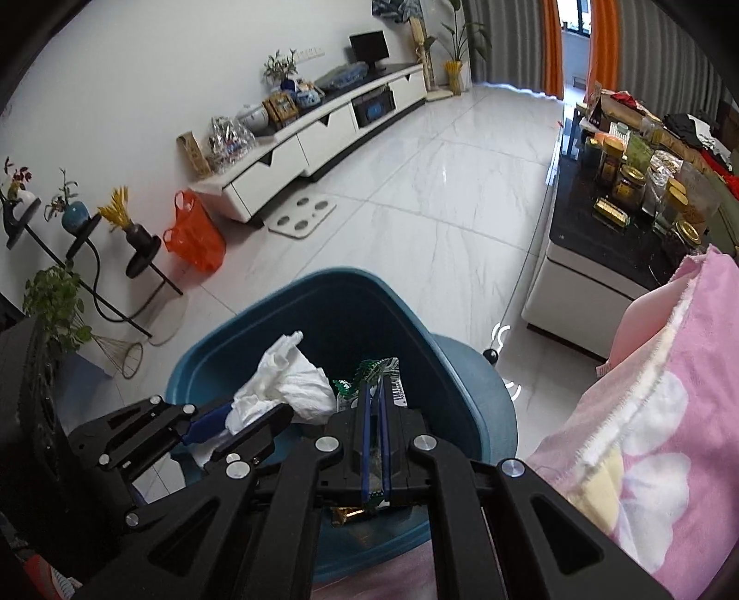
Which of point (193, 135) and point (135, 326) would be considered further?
point (135, 326)

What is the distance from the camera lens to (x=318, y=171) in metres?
1.480

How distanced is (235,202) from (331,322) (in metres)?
1.237

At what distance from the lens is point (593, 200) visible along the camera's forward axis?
53.2 cm

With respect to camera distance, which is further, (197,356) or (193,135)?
(193,135)

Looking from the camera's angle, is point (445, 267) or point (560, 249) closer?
point (560, 249)

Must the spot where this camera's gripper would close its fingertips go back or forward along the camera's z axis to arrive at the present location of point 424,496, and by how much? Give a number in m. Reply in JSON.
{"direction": "back", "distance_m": 0.065}

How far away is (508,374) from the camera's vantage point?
0.773 metres

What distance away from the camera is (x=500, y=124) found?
5.246 feet

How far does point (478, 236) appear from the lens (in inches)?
41.75

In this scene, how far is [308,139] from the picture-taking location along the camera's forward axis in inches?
51.10

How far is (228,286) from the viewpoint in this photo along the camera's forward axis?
1.196 metres

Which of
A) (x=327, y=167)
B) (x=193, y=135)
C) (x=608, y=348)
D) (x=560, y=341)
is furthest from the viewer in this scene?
(x=327, y=167)

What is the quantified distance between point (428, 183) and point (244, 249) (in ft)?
3.248

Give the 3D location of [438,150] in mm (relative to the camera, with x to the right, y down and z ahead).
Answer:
(413, -1053, 1469)

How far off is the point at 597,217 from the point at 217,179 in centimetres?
150.5

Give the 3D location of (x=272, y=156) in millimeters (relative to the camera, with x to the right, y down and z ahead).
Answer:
(-492, -836, 1187)

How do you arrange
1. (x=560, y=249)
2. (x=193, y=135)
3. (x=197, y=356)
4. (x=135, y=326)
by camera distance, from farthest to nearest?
1. (x=135, y=326)
2. (x=193, y=135)
3. (x=560, y=249)
4. (x=197, y=356)

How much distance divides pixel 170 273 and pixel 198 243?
0.407 meters

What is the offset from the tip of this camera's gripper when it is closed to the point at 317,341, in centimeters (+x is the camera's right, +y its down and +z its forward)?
(-4.7, -2.1, 10.9)

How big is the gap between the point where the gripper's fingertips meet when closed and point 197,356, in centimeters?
14.7

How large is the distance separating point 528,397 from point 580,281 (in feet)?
1.224

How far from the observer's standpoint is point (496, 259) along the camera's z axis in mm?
988

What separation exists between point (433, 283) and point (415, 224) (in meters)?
0.332

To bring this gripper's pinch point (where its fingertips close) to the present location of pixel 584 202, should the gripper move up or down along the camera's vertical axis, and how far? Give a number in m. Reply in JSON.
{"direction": "up", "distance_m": 0.349}

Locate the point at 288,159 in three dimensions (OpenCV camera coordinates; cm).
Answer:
(-43.2, -86.0, 127.4)

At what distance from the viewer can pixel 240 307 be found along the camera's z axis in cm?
111.1
